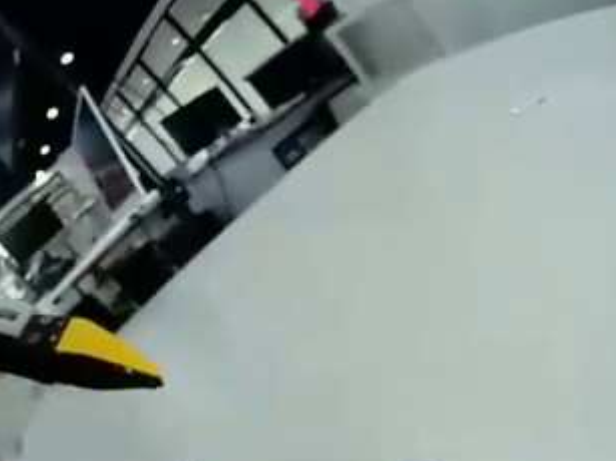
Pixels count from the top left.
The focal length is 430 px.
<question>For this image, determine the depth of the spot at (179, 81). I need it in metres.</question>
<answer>Approximately 3.29 m.</answer>
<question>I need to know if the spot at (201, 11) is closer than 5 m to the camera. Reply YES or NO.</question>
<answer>YES</answer>
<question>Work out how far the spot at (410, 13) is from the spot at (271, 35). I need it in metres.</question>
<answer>roughly 1.55 m</answer>
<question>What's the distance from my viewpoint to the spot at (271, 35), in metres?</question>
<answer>2.72 m, roughly.</answer>
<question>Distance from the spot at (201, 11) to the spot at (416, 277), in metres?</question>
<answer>Best guess: 3.18 m.</answer>
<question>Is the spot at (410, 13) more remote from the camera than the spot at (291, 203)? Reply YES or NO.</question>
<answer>YES</answer>
